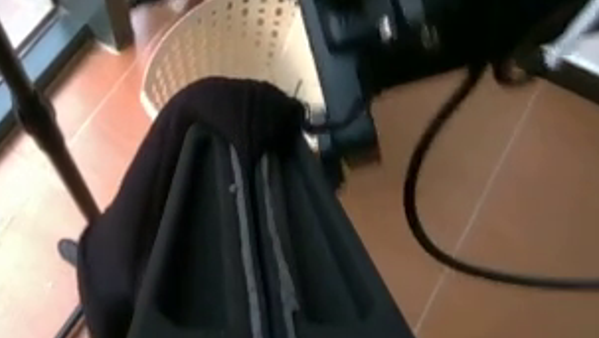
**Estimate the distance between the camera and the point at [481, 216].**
Close to 4.7 feet.

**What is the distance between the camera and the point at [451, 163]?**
It's 4.9 feet away.

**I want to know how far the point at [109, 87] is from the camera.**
The depth is 5.1 feet.

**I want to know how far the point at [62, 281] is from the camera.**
Close to 4.4 feet.

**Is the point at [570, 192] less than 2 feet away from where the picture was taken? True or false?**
false

